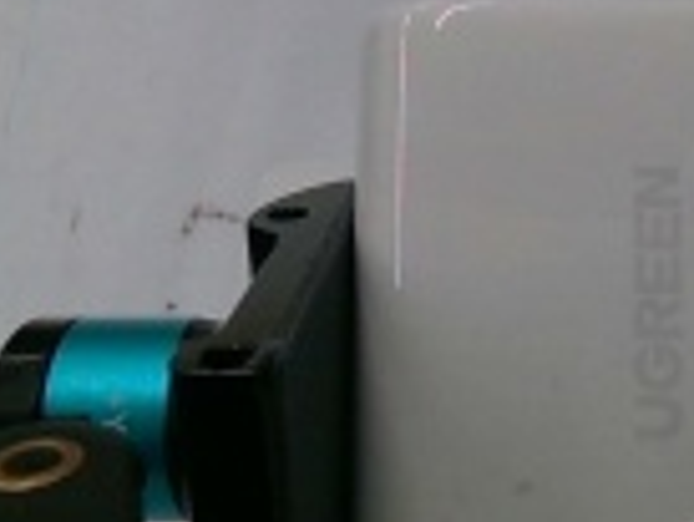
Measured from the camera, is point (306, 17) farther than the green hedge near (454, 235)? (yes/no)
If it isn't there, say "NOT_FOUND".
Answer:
NOT_FOUND
